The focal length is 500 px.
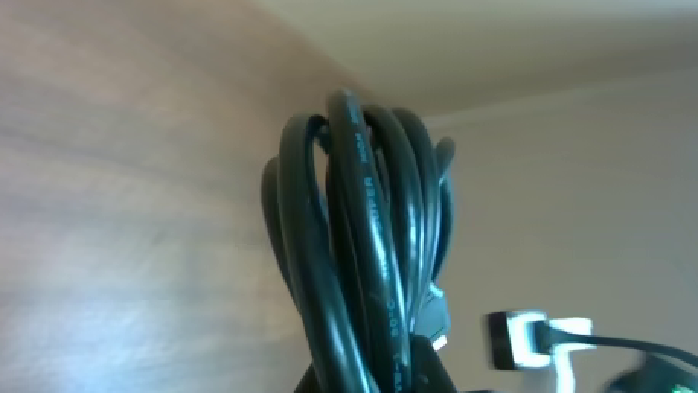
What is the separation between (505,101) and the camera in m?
0.91

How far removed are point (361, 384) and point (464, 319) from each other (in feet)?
2.87

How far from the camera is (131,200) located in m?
0.41

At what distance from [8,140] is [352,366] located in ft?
1.15

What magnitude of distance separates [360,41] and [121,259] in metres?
0.44

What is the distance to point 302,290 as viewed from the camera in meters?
0.07

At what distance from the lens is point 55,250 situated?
1.147 ft

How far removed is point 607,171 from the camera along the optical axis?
0.83 metres

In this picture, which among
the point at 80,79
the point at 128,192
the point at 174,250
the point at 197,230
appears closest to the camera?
the point at 80,79

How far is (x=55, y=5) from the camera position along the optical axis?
371 millimetres

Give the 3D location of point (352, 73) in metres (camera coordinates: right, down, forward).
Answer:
(0.008, -0.196, 0.788)

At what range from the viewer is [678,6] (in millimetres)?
638

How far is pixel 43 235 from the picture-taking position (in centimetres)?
34.4

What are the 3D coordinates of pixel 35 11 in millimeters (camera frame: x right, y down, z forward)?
(-221, -131, 358)

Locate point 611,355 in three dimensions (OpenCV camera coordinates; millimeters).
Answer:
(429, 260, 780)

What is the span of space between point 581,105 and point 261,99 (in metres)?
0.59

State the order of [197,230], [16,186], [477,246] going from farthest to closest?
[477,246]
[197,230]
[16,186]

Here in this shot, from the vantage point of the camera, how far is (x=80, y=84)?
0.38 meters

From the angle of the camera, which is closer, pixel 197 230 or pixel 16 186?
pixel 16 186

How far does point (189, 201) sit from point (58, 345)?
0.16 metres

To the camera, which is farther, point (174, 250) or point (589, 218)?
point (589, 218)

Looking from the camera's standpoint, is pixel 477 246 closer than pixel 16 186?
No

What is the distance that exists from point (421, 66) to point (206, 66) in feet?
1.24
